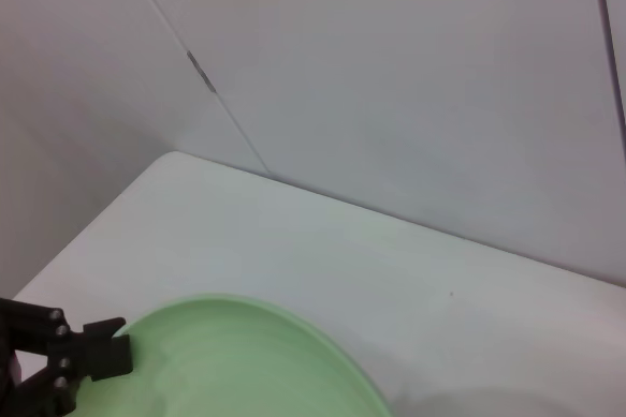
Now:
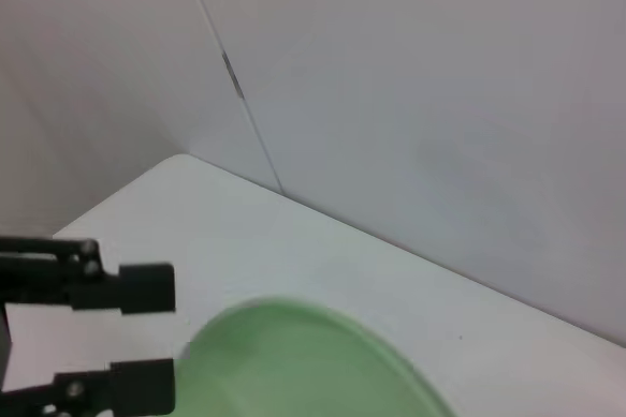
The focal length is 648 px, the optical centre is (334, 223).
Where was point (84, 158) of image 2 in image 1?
[84, 165]
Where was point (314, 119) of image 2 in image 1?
[283, 105]
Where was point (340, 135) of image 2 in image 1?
[310, 117]
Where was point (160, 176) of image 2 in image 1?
[154, 176]
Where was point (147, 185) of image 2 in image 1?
[144, 187]
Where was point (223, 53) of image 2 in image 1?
[188, 51]
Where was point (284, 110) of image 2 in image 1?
[254, 100]
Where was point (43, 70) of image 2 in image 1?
[28, 87]
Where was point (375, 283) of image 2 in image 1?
[366, 252]
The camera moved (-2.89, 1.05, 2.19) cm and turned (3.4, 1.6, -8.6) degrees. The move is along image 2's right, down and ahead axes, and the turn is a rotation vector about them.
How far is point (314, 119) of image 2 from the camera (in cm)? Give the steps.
Match in image 1: (283, 105)
Lens distortion: small
With the camera's turn undone = (283, 105) rotated by (-3.4, -1.6, 8.6) degrees = (281, 136)
Parallax in x = 281 - 314 = -33 px
Pixels from centre = 281 - 334 = -53 px
Depth = (focal length · move right - pixels from centre · move ahead) / parallax = (648 · (-2.89) - (-53) · 2.19) / (-33) = (-1872.72 - (-116.07)) / (-33) = -1756.65 / (-33) = 53.2 cm
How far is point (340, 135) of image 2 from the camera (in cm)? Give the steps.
Match in image 1: (310, 117)
Lens distortion: small
With the camera's turn undone = (310, 117) rotated by (-3.4, -1.6, 8.6) degrees = (305, 152)
Parallax in x = 305 - 340 = -35 px
Pixels from centre = 305 - 334 = -29 px
Depth = (focal length · move right - pixels from centre · move ahead) / parallax = (648 · (-2.89) - (-29) · 2.19) / (-35) = (-1872.72 - (-63.51)) / (-35) = -1809.21 / (-35) = 51.7 cm
